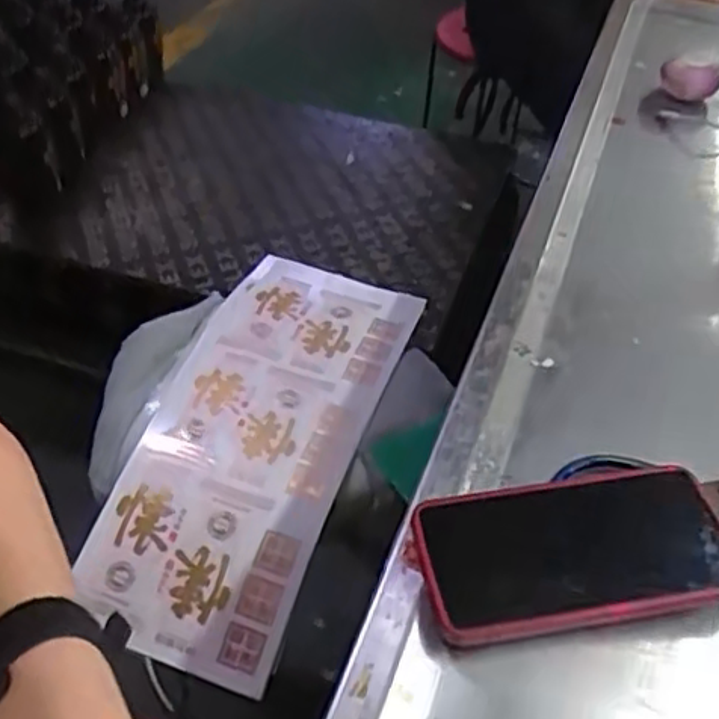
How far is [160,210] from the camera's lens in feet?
4.567

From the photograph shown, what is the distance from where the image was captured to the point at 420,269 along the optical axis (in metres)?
1.325

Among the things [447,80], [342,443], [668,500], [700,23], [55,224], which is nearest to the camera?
[668,500]

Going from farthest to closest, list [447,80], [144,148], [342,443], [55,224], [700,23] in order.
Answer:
[447,80] > [144,148] > [55,224] > [700,23] > [342,443]

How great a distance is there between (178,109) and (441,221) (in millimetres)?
625

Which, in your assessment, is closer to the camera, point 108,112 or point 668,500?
point 668,500

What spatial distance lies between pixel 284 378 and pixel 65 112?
702 millimetres

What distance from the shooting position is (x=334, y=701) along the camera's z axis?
0.423 m

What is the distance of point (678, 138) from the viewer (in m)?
0.905

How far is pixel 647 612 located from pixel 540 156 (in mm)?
1692

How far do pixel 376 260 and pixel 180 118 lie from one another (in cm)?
59.7

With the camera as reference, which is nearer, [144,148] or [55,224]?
[55,224]

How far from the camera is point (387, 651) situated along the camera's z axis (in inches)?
17.39

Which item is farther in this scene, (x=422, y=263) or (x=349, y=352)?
(x=422, y=263)

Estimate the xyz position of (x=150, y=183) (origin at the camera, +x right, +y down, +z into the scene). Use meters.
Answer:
(-0.358, -0.301, 1.447)

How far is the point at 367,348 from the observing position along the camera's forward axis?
970 mm

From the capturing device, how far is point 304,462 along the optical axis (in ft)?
2.751

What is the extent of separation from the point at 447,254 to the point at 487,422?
832mm

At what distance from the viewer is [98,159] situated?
1.396m

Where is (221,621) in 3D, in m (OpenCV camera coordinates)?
(-0.122, 0.230, 0.763)

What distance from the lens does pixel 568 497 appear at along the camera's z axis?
504 millimetres

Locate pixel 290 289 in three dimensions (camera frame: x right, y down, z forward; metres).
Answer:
(-0.084, -0.085, 1.037)

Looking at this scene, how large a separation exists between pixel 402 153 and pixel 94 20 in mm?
609
